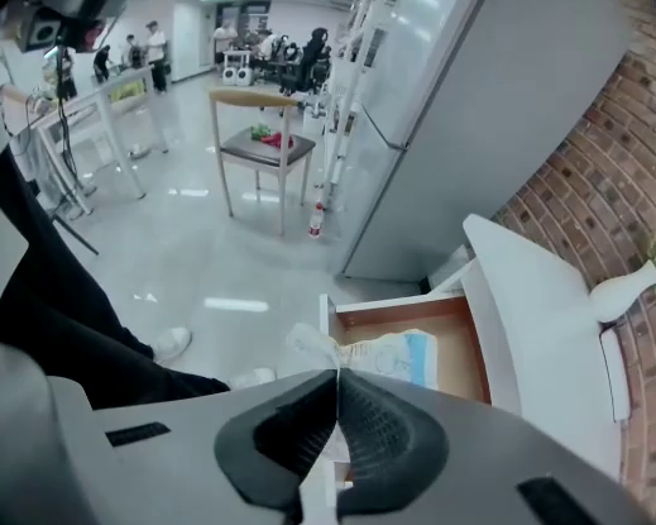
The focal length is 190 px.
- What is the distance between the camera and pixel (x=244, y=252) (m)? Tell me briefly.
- The camera is separated from pixel (x=244, y=252) by 1.060 m.
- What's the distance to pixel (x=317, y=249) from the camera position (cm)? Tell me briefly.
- Pixel (x=317, y=249) is at a depth of 117.8 cm.
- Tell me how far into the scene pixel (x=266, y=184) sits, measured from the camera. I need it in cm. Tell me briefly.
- Measured from the camera, pixel (x=266, y=184) is 142.6 cm away.
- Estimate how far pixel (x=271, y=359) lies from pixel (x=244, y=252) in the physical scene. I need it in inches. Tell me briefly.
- A string stretched from pixel (x=244, y=252) to pixel (x=271, y=359) would measure 23.9 in.
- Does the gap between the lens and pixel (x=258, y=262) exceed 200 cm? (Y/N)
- N
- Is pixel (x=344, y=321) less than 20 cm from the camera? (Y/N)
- N
